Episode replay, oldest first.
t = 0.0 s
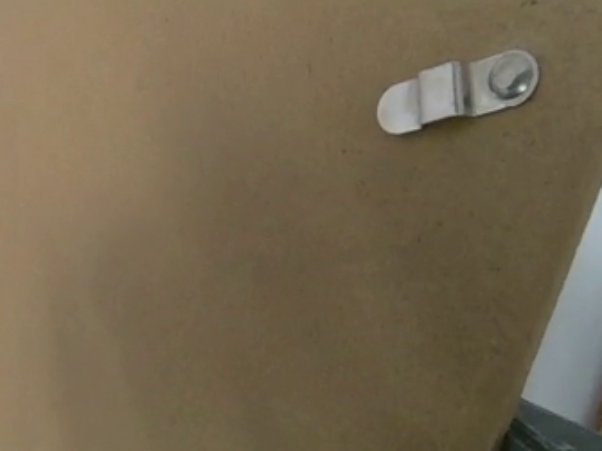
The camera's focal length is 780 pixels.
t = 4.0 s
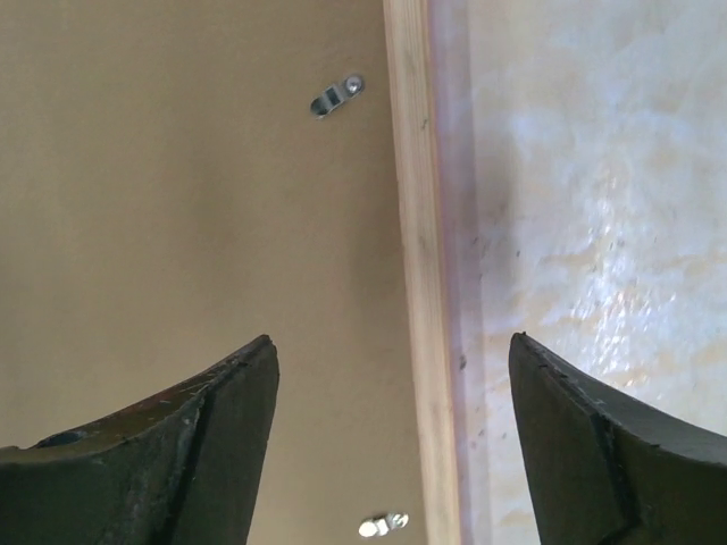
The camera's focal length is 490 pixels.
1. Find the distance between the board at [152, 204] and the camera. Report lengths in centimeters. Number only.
23.2
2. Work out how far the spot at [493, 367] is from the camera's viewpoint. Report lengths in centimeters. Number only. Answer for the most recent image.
21.2
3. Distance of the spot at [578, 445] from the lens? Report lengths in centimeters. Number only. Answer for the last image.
8.7
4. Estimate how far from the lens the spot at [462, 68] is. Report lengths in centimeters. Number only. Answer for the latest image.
18.7
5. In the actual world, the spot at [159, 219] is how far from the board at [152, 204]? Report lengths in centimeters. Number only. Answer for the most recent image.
0.7
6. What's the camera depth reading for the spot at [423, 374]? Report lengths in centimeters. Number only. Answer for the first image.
12.2
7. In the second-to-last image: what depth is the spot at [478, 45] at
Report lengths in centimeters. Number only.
12.1
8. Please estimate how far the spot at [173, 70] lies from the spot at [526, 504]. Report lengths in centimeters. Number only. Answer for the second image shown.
25.0
